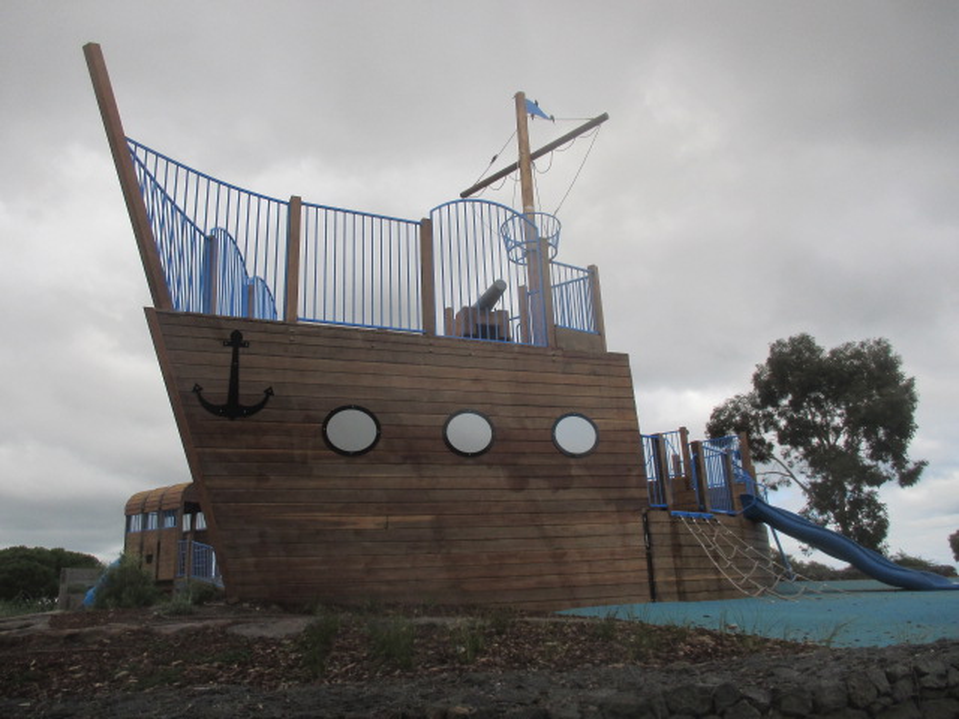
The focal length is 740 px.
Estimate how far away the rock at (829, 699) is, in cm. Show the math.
Opposite edges: (829, 679), (829, 713)
True size ≈ 21.3 cm
Size in the image = 713 - 679 = 34 px
Depth = focal length * true size / size in the image = 740 * 21.3 / 34 = 463.6 cm
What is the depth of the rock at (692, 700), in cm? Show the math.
Opposite edges: (664, 698), (714, 702)
True size ≈ 29.4 cm
Size in the image = sqrt((714 - 664)^2 + (702 - 698)^2) = 50 px
Depth = focal length * true size / size in the image = 740 * 29.4 / 50 = 435.1 cm
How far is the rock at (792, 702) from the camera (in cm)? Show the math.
Opposite edges: (771, 708), (813, 708)
True size ≈ 24.9 cm
Size in the image = 813 - 771 = 42 px
Depth = focal length * true size / size in the image = 740 * 24.9 / 42 = 438.7 cm
